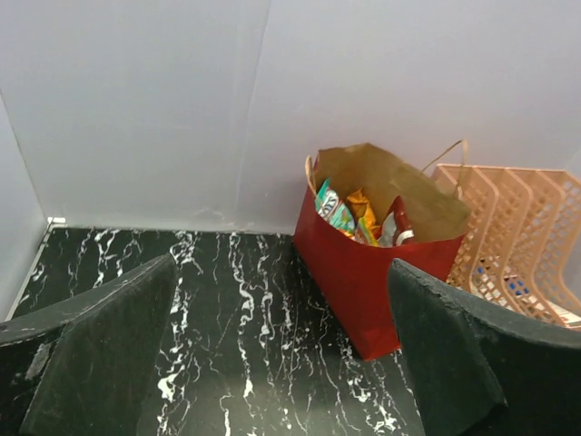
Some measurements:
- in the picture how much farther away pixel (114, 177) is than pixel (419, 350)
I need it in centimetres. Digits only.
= 59.2
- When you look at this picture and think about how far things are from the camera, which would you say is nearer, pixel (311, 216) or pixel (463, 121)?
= pixel (311, 216)
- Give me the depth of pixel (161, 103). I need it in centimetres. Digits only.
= 63.1
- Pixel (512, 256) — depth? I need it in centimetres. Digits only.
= 78.0
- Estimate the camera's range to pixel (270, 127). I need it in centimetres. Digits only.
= 69.5
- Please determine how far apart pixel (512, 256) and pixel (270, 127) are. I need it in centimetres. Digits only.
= 59.8
